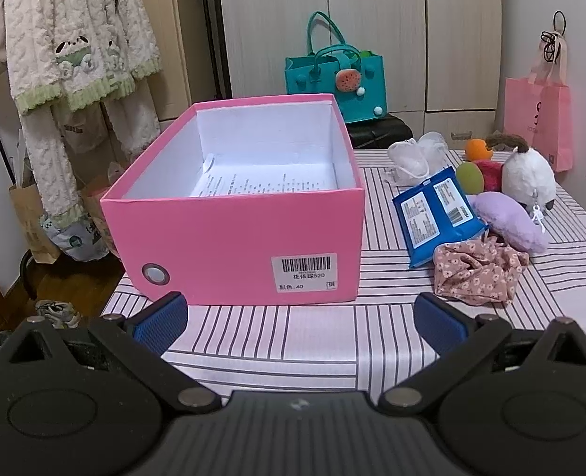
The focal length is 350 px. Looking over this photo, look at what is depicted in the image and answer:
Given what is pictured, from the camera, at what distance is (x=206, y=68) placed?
1265 millimetres

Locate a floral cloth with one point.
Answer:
[478, 271]

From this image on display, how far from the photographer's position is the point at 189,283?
0.291m

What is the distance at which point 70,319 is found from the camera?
108.8 centimetres

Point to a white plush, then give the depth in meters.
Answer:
(530, 177), 0.347 meters

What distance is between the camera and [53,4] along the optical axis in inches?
22.96

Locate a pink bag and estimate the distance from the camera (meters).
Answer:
[539,120], 0.872 meters

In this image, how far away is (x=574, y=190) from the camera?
0.829 metres

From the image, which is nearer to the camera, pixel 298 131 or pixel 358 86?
pixel 298 131

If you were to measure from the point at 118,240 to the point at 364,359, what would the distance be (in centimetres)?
21.8

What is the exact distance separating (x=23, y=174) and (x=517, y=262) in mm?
1484

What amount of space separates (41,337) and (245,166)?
1.553 ft

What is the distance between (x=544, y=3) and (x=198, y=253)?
4.230ft

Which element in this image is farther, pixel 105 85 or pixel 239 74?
pixel 239 74

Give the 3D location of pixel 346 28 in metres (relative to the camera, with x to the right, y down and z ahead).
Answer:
(0.177, -0.689, 1.005)

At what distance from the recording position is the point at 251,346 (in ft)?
0.880

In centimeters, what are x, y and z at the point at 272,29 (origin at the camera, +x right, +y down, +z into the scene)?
(-6.7, -66.4, 98.8)

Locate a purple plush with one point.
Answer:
(511, 224)

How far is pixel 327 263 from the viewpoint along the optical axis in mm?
271

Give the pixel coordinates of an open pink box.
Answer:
(238, 233)

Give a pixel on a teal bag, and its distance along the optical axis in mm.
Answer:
[337,73], 917 mm

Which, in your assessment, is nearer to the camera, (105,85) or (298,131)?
(298,131)

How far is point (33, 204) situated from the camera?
104.6 cm
